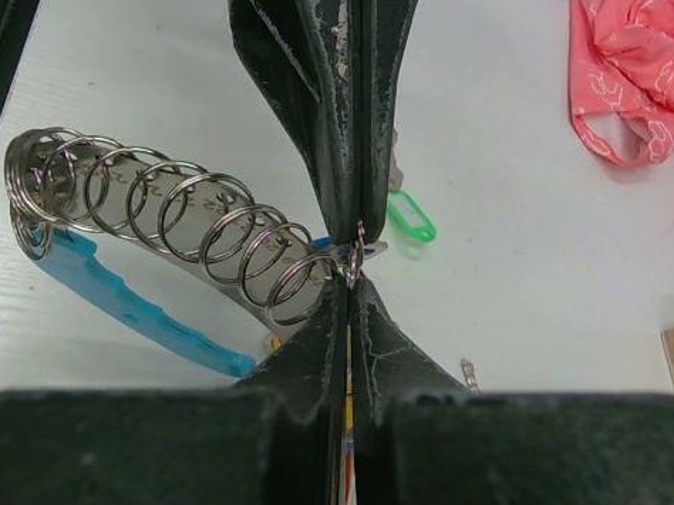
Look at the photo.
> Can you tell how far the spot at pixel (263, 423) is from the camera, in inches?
Roughly 1.3in from the viewpoint.
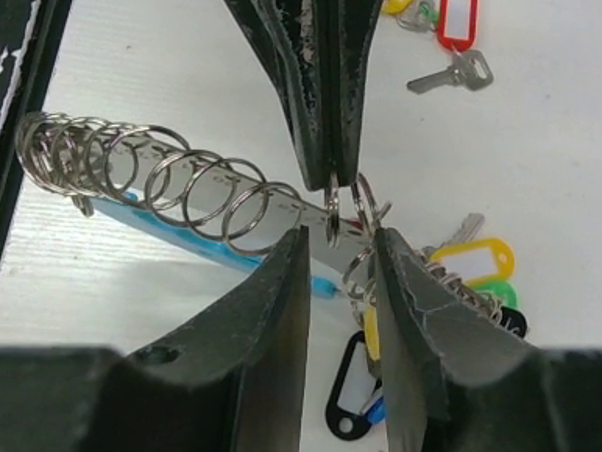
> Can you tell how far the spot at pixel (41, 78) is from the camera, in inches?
Roughly 12.0in from the viewpoint.
